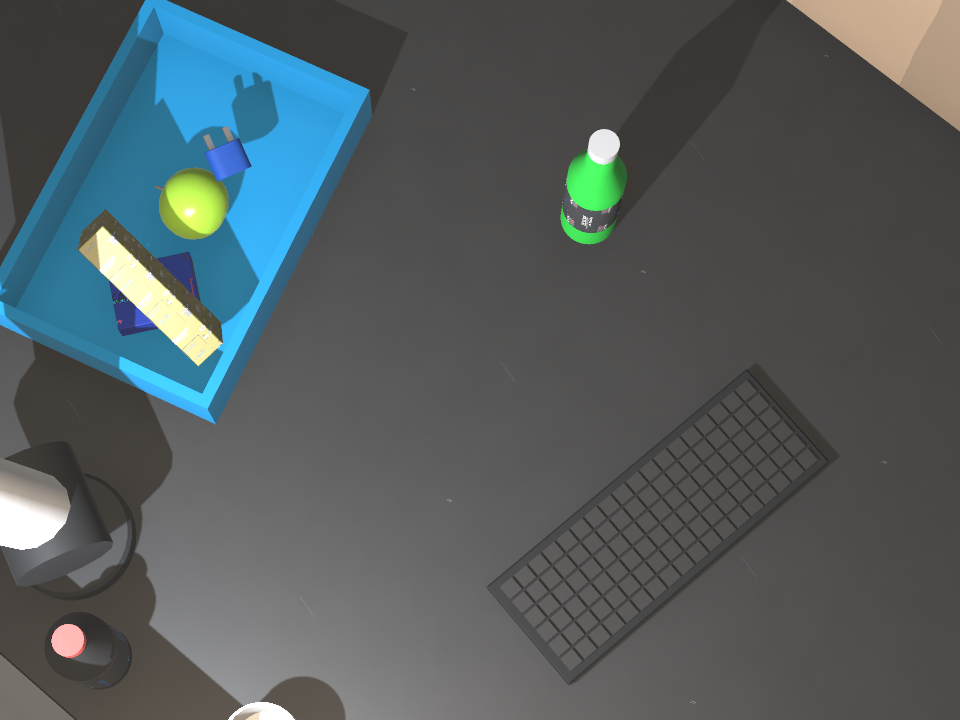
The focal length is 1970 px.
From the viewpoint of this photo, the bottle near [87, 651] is 1.86 meters away.
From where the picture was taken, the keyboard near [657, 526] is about 2.03 meters away.
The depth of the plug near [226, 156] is 2.05 meters.
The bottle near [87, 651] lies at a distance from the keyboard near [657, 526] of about 0.59 meters.
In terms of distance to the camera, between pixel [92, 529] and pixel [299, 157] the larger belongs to pixel [299, 157].
